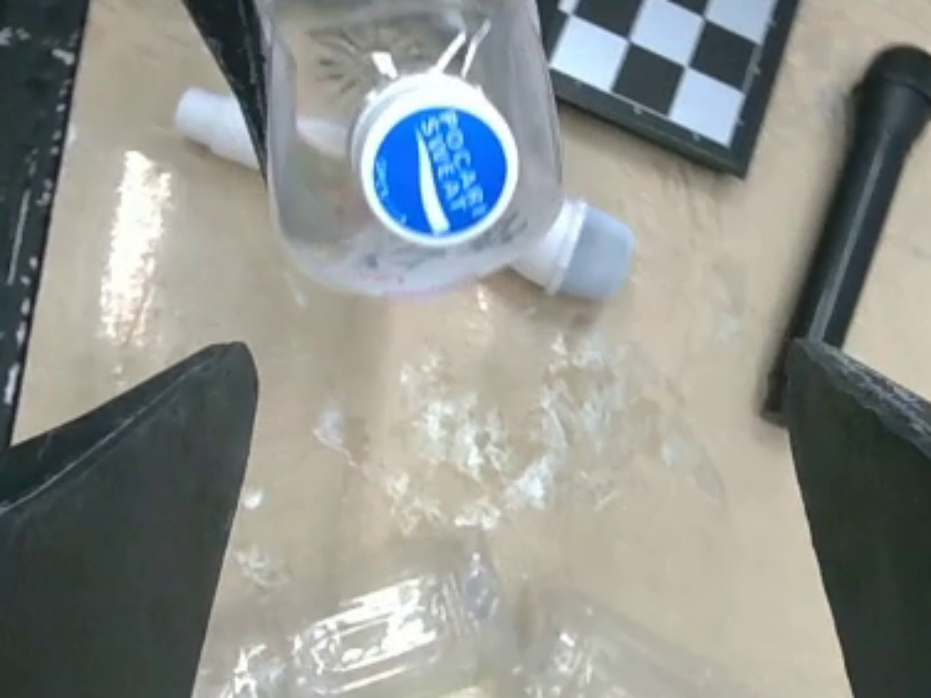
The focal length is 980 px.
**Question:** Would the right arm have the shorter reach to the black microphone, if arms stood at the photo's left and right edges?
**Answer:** yes

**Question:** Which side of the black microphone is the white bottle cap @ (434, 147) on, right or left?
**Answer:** left

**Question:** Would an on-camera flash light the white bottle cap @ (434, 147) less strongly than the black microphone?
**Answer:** no

